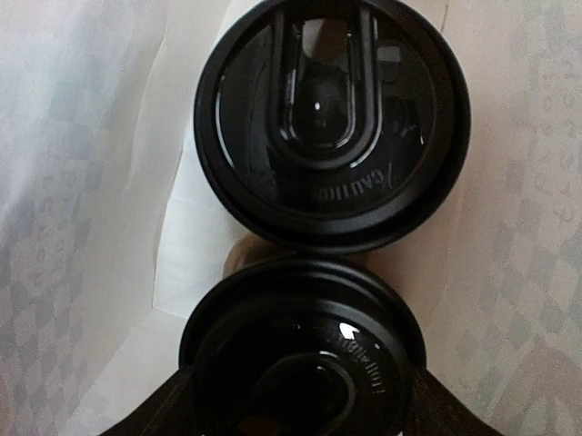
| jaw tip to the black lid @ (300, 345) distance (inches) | 1 |
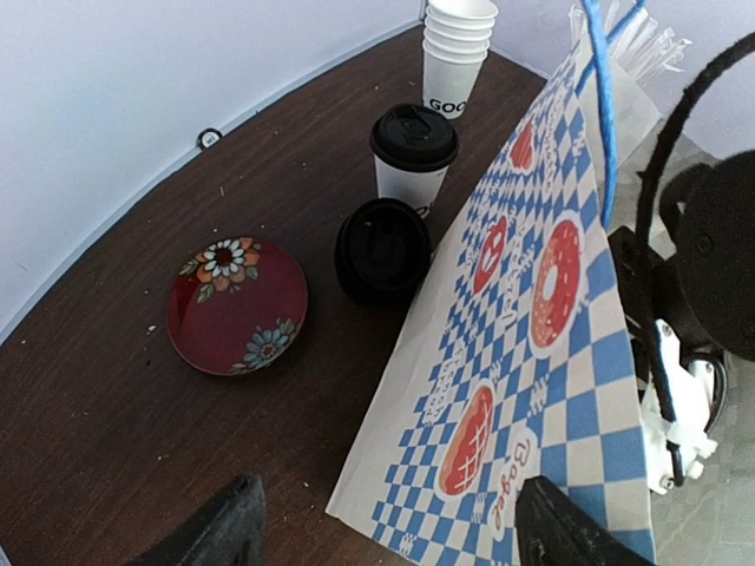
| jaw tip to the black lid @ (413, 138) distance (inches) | 13 |
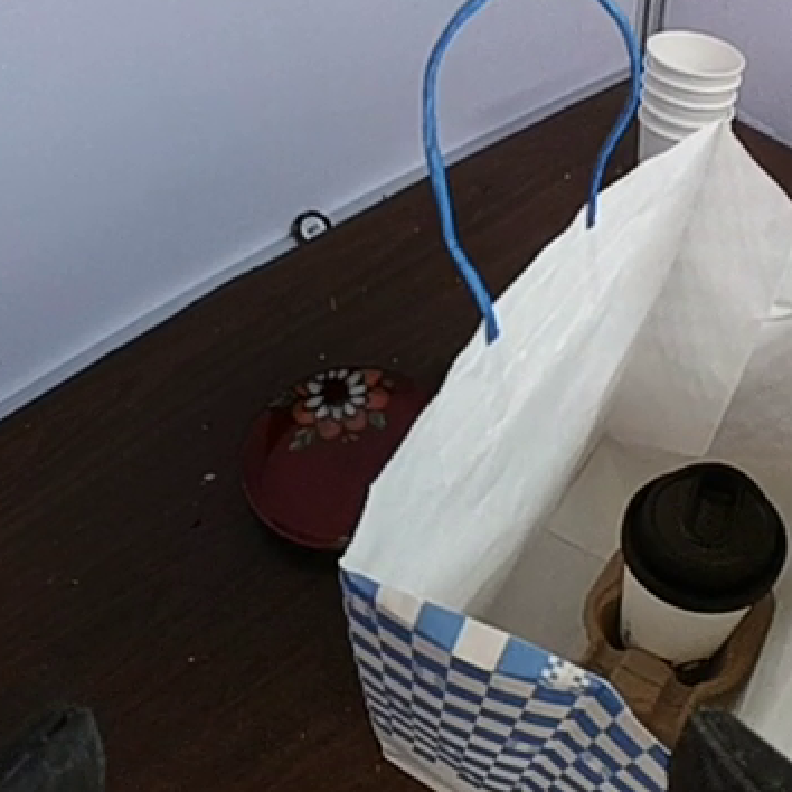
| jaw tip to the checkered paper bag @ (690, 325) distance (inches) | 14 |
